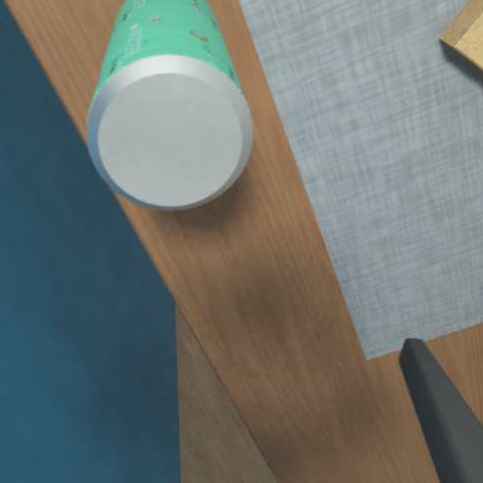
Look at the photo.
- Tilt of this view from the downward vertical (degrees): 35
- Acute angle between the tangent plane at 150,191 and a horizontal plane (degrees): 0
